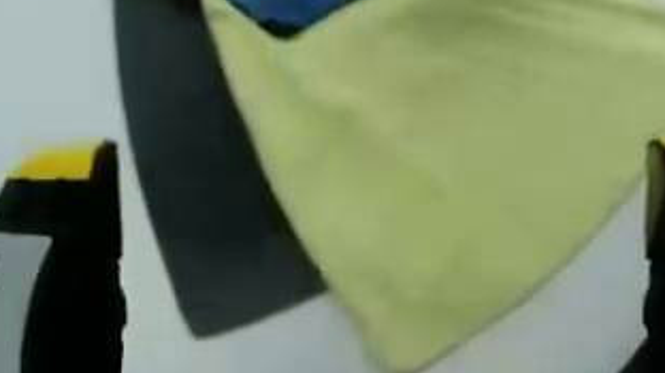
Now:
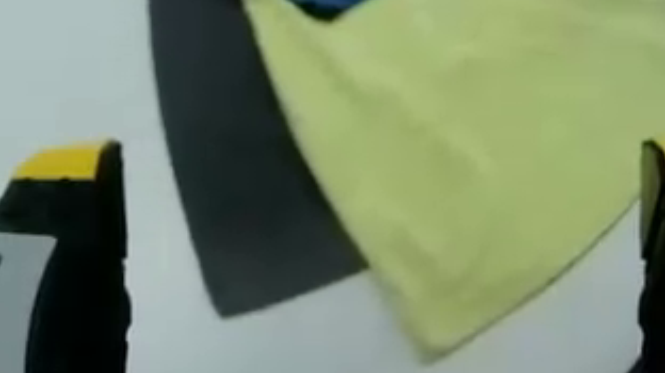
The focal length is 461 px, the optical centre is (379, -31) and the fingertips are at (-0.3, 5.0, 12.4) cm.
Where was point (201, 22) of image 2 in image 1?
[165, 41]
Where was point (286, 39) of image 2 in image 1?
[248, 58]
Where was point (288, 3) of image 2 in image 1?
[249, 21]
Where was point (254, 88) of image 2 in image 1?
[217, 107]
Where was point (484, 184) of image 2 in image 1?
[448, 204]
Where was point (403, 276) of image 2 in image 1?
[367, 298]
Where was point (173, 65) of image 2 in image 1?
[139, 84]
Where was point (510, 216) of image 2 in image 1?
[475, 236]
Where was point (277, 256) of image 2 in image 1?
[244, 277]
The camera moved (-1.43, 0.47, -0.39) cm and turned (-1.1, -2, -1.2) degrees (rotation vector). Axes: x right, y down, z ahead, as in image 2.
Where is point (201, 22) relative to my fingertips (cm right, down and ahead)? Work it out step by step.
Match in image 1: (165, 41)
Lens distortion: too large to triangulate
Depth ~ 30.4 cm
Right of the camera ~ -12.5 cm
Down from the camera ~ 3.7 cm
Offset = (right, down, depth) - fingertips = (-12.5, 3.7, 30.4) - (-0.3, 5.0, 12.4) = (-12.2, -1.3, 18.0) cm
Between the fingers? no
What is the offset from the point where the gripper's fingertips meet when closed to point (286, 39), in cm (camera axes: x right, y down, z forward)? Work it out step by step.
Match in image 1: (248, 58)
Lens distortion: too large to triangulate
Depth ~ 29.2 cm
Right of the camera = (x - centre x) * depth / focal length = (286 - 379) * 29.2 / 461 = -5.9 cm
Down from the camera = (y - centre y) * depth / focal length = (39 - (-31)) * 29.2 / 461 = 4.4 cm
Offset = (right, down, depth) - fingertips = (-5.9, 4.4, 29.2) - (-0.3, 5.0, 12.4) = (-5.6, -0.6, 16.8) cm
Between the fingers? no
